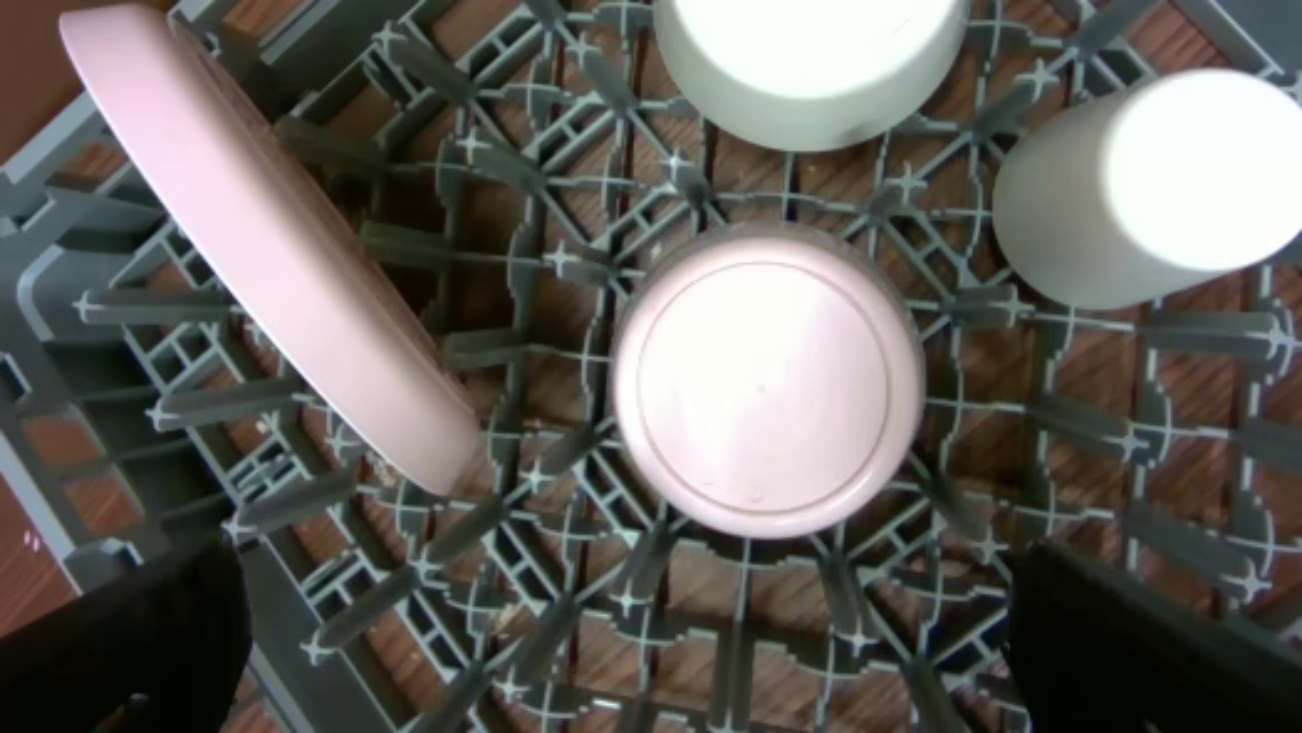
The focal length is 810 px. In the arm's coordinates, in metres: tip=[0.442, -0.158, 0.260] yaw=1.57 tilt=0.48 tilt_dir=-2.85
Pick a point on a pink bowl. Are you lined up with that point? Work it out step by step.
Pink bowl: pixel (771, 387)
Where the gripper would land: (706, 407)
Error right in the image ≈ 0.021 m
Error up in the image ≈ 0.007 m
Image right, in the arm's axes = (cos(yaw), sin(yaw)) = (cos(1.57), sin(1.57)) = (0.001, 1.000)
Image up, in the arm's axes = (-sin(yaw), cos(yaw)) = (-1.000, 0.001)
Move = error right × image right + error up × image up = 0.021 × (0.001, 1.000) + 0.007 × (-1.000, 0.001) = (-0.007, 0.021) m
Target = tip + move = (0.442, -0.158) + (-0.007, 0.021) = (0.435, -0.137) m
Length of the move = √((-0.007)² + 0.021²) = 0.022 m
Lined up (within 0.02 m)? 0.022 ≥ 0.02, so no
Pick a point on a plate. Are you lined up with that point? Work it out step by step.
Plate: pixel (266, 248)
Where the gripper would land: (706, 407)
Error right in the image ≈ -0.095 m
Error up in the image ≈ 0.046 m
Image right, in the arm's axes = (cos(yaw), sin(yaw)) = (cos(1.57), sin(1.57)) = (0.001, 1.000)
Image up, in the arm's axes = (-sin(yaw), cos(yaw)) = (-1.000, 0.001)
Move = error right × image right + error up × image up = -0.095 × (0.001, 1.000) + 0.046 × (-1.000, 0.001) = (-0.046, -0.095) m
Target = tip + move = (0.442, -0.158) + (-0.046, -0.095) = (0.396, -0.253) m
Length of the move = √((-0.046)² + (-0.095)²) = 0.106 m
Lined up (within 0.02 m)? 0.106 ≥ 0.02, so no
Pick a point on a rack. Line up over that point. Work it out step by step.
Rack: pixel (13, 338)
Where the gripper would land: (706, 407)
Error right in the image ≈ -0.294 m
Error up in the image ≈ 0.020 m
Image right, in the arm's axes = (cos(yaw), sin(yaw)) = (cos(1.57), sin(1.57)) = (0.001, 1.000)
Image up, in the arm's axes = (-sin(yaw), cos(yaw)) = (-1.000, 0.001)
Move = error right × image right + error up × image up = -0.294 × (0.001, 1.000) + 0.020 × (-1.000, 0.001) = (-0.020, -0.294) m
Target = tip + move = (0.442, -0.158) + (-0.020, -0.294) = (0.422, -0.452) m
Length of the move = √((-0.020)² + (-0.294)²) = 0.295 m
Lined up before moving (within 0.02 m)? 0.295 ≥ 0.02, so no
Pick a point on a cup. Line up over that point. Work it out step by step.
Cup: pixel (1152, 189)
Where the gripper would land: (706, 407)
Error right in the image ≈ 0.127 m
Error up in the image ≈ 0.066 m
Image right, in the arm's axes = (cos(yaw), sin(yaw)) = (cos(1.57), sin(1.57)) = (0.001, 1.000)
Image up, in the arm's axes = (-sin(yaw), cos(yaw)) = (-1.000, 0.001)
Move = error right × image right + error up × image up = 0.127 × (0.001, 1.000) + 0.066 × (-1.000, 0.001) = (-0.066, 0.127) m
Target = tip + move = (0.442, -0.158) + (-0.066, 0.127) = (0.376, -0.031) m
Length of the move = √((-0.066)² + 0.127²) = 0.143 m
Lined up before moving (within 0.02 m)? 0.143 ≥ 0.02, so no
